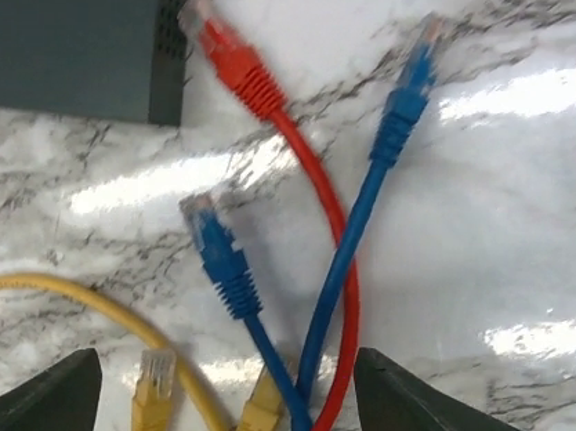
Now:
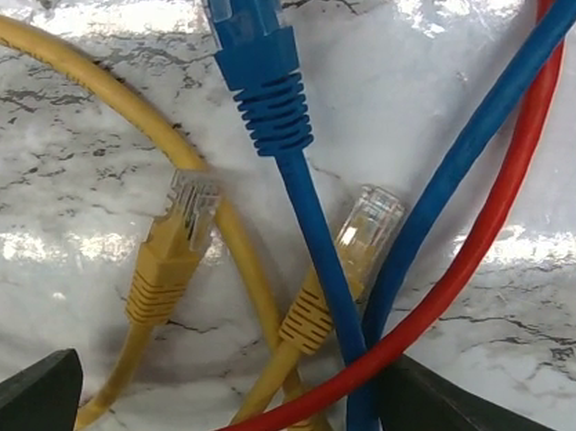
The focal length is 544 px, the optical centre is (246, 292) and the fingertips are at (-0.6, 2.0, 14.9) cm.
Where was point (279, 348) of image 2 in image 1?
out of view
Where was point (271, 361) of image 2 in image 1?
out of view
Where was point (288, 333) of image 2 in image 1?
out of view
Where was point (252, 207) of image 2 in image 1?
[196, 368]
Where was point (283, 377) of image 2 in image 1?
out of view
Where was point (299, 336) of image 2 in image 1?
out of view
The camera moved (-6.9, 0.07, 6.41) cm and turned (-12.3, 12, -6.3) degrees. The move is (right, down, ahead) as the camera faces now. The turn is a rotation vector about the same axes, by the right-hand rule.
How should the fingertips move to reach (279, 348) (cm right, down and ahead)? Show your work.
Same point in image 1: out of view, so can't triangulate
Depth by eye ≈ 14.6 cm
Right of the camera = (x - centre x) × depth / focal length = (279 - 246) × 14.6 / 544 = 0.9 cm
Down from the camera = (y - centre y) × depth / focal length = (348 - 292) × 14.6 / 544 = 1.5 cm
From the fingertips = (right, down, depth) - fingertips = (0.9, 1.5, 14.6) - (-0.6, 2.0, 14.9) = (1.5, -0.5, -0.3) cm
If I closed now, would that point be between the fingertips? yes
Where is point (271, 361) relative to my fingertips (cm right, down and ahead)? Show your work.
Same point in image 1: out of view, so can't triangulate
Depth by eye ≈ 14.6 cm
Right of the camera = (x - centre x) × depth / focal length = (271 - 246) × 14.6 / 544 = 0.7 cm
Down from the camera = (y - centre y) × depth / focal length = (361 - 292) × 14.6 / 544 = 1.9 cm
From the fingertips = (right, down, depth) - fingertips = (0.7, 1.9, 14.6) - (-0.6, 2.0, 14.9) = (1.3, -0.1, -0.3) cm
If I closed now, would that point be between the fingertips? yes
